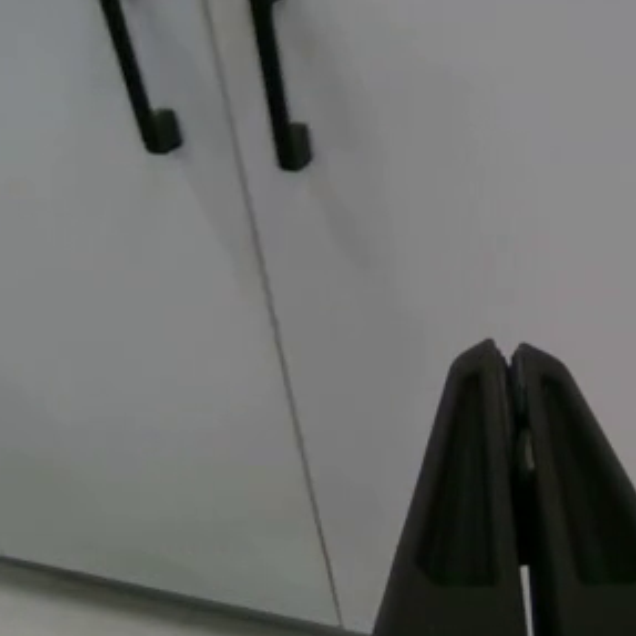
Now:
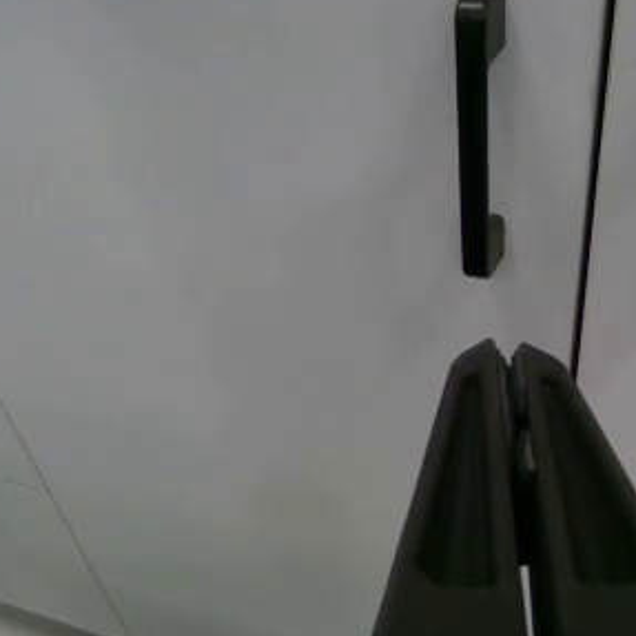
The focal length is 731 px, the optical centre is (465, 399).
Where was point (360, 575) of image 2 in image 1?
[151, 442]
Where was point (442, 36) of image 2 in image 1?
out of view
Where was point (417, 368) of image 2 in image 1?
[140, 241]
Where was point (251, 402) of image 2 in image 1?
[33, 288]
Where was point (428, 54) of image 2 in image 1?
out of view
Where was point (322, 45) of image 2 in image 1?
out of view
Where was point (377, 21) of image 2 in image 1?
out of view
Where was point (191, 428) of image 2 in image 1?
out of view
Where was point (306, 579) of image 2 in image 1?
[113, 454]
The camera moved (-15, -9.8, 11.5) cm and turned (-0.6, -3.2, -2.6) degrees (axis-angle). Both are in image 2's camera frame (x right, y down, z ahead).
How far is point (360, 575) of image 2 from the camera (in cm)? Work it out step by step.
In image 1: (151, 442)
Lens distortion: small
Without the rotation = (151, 442) rotated by (0.6, 3.2, 2.6) degrees = (197, 420)
Disparity in x = 197 - 360 = -163 px
Pixels from centre = 197 - 465 = -268 px
Depth = (focal length · move right - pixels from centre · move ahead) / disparity = (731 · (-15) - (-268) · 11.5) / (-163) = (-10965 - (-3082)) / (-163) = -7883 / (-163) = 48.4 cm
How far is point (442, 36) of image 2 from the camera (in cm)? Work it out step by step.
In image 1: out of view, so can't triangulate
Depth ≈ 24.4 cm
